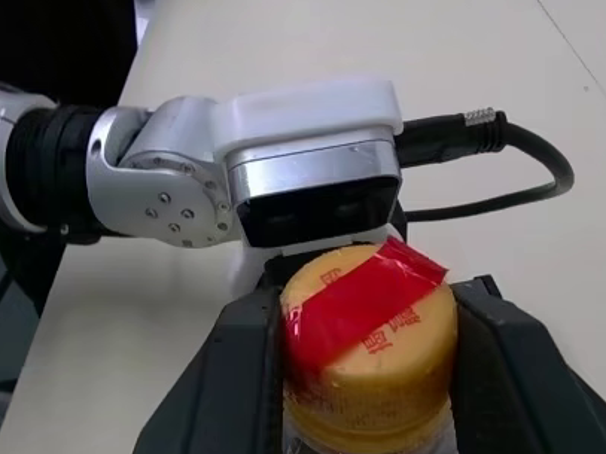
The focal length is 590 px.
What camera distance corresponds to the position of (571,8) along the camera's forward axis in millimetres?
547

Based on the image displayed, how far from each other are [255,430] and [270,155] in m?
0.09

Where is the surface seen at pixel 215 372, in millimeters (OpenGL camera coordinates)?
(-11, -18, -70)

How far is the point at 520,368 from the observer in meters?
0.07

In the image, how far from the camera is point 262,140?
142mm

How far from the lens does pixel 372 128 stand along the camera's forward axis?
146mm

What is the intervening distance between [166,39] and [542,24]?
0.38 metres

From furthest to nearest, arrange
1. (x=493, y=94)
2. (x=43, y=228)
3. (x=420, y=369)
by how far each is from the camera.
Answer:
1. (x=493, y=94)
2. (x=43, y=228)
3. (x=420, y=369)

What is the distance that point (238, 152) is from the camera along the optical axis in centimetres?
14.3

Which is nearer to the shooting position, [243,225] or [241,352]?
[241,352]

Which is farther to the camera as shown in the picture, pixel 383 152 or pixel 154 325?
pixel 154 325

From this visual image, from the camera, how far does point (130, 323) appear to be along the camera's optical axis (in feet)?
1.12

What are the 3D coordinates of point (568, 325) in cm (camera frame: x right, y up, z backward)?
(13.9, -5.1, -30.3)

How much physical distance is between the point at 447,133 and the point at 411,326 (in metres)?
0.12

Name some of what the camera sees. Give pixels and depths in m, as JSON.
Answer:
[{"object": "yellow-and-red cap", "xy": [367, 338], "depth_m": 0.086}]

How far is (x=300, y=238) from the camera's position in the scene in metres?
0.15

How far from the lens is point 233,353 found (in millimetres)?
72
